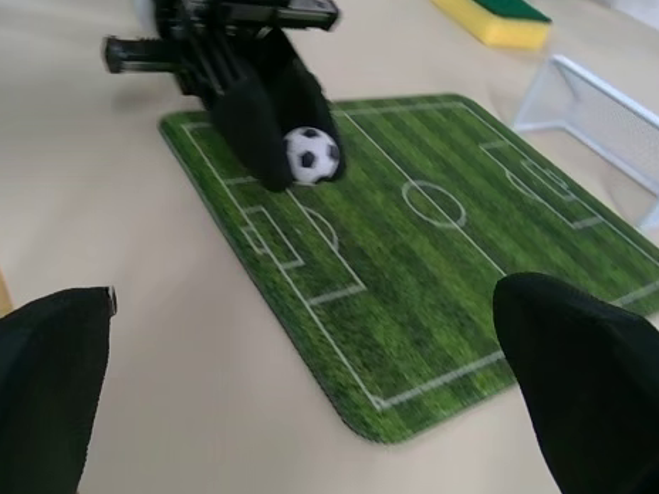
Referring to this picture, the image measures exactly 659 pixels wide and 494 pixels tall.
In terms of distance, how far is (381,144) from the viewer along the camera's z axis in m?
0.328

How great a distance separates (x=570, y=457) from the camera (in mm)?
82

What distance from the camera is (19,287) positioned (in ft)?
0.616

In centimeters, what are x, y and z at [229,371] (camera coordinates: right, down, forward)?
(-3.4, 4.3, 18.9)

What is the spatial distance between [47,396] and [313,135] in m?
0.171

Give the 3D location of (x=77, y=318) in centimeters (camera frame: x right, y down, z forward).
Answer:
(-3.8, 1.1, 8.2)

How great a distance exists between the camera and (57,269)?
19.9 centimetres

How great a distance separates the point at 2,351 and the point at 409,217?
0.232m

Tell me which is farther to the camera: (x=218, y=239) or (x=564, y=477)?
(x=218, y=239)

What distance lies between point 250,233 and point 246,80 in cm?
6.4

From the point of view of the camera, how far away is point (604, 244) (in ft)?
1.039

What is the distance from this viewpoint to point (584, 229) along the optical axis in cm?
32.2

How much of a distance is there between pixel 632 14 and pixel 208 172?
750 mm

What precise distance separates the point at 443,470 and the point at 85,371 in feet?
0.448

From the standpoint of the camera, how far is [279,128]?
0.221 meters

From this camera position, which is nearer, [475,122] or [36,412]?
[36,412]

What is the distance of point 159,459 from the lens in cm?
16.0

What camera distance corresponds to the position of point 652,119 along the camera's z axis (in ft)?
1.046

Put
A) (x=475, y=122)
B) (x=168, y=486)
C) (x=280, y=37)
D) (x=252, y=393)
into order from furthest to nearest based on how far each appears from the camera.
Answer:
(x=475, y=122), (x=280, y=37), (x=252, y=393), (x=168, y=486)

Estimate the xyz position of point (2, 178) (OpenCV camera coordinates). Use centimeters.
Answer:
(-13.7, -2.9, 22.3)

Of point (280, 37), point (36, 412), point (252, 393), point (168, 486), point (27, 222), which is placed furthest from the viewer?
point (280, 37)

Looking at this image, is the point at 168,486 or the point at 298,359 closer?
the point at 168,486

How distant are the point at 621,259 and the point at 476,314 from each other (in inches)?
4.60
